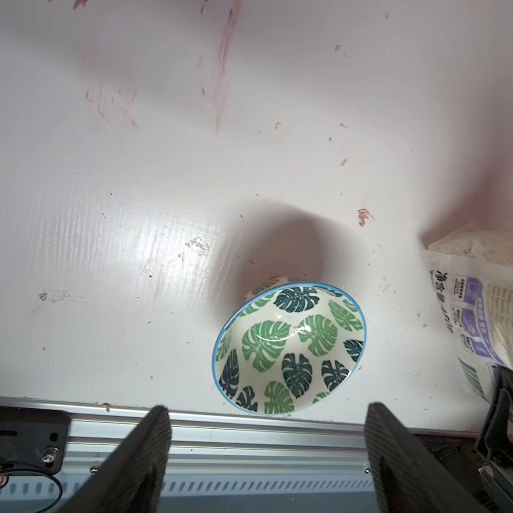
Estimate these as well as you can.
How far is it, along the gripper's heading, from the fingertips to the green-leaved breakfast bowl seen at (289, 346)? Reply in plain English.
The fingertips would draw even with the green-leaved breakfast bowl after a forward move of 14.3 cm.
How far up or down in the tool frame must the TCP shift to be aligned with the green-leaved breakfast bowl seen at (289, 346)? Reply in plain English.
In the end effector's frame, the vertical correction needed to align with the green-leaved breakfast bowl seen at (289, 346) is 10.6 cm down.
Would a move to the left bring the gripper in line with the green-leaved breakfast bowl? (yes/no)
No.
